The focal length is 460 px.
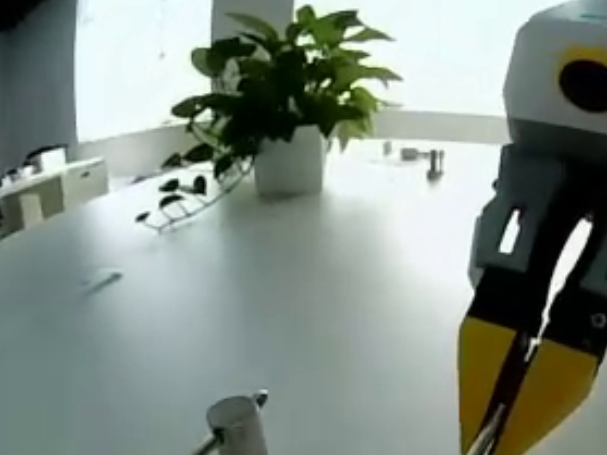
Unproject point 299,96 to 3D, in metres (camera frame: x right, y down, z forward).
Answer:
(-0.016, -0.226, 0.778)

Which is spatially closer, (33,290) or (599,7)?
(599,7)

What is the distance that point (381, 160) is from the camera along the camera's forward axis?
131.0 centimetres

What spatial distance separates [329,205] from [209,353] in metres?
0.462

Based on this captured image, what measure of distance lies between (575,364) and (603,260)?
4.2 centimetres

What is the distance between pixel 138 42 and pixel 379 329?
12.333 ft

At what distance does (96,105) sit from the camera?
3.775 m

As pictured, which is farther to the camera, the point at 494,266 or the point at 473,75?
the point at 473,75

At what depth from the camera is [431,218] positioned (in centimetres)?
64.6

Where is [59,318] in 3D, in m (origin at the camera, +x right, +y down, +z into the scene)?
(-0.255, 0.074, 0.423)

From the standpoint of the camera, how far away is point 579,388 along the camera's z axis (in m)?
0.118

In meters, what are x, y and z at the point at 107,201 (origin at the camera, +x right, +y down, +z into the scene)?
(-0.484, -0.087, 1.068)

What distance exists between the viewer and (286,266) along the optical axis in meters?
0.485

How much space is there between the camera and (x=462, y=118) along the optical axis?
2.276m

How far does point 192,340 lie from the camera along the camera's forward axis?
0.346 meters

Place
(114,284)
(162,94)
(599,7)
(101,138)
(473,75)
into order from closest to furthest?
(599,7), (114,284), (473,75), (162,94), (101,138)

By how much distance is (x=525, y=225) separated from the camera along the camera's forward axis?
16.1cm

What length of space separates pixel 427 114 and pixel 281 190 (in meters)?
1.739

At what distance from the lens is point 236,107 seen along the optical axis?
2.570 feet

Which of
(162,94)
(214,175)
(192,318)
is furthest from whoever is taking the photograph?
(162,94)

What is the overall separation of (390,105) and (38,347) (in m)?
2.294

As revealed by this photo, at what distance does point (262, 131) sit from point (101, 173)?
2.722m

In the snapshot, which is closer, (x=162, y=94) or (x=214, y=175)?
(x=214, y=175)
